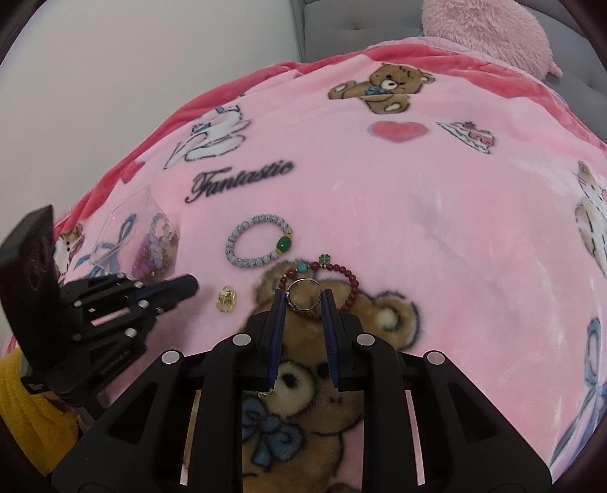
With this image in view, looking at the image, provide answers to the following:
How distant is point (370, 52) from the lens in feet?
1.315

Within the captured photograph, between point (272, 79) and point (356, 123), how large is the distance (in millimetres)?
438

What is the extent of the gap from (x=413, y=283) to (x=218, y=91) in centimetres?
71.0

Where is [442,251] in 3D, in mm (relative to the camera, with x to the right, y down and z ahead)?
(115, 10, 165)

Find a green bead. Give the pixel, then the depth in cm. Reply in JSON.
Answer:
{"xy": [284, 243], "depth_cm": 21.4}

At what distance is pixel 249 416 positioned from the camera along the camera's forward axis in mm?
126

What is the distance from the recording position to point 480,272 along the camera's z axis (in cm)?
14.3

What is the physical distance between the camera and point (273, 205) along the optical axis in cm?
25.0

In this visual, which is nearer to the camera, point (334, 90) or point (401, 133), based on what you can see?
point (401, 133)

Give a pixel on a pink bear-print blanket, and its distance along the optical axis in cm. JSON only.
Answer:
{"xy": [417, 212], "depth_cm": 19.4}

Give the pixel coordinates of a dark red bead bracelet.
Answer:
(353,282)

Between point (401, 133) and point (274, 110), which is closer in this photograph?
point (401, 133)

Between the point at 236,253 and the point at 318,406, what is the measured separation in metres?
0.159

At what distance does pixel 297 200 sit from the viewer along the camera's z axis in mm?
244

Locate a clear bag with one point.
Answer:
(151, 242)

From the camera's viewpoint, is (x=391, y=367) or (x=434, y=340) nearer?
(x=391, y=367)

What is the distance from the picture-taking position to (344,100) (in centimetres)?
36.2

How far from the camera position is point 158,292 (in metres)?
0.148

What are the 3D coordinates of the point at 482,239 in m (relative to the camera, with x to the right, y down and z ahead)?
(0.155, 0.000, 0.157)

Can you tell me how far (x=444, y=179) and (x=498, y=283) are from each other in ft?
0.398

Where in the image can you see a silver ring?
(302, 291)

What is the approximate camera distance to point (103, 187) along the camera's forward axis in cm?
45.3
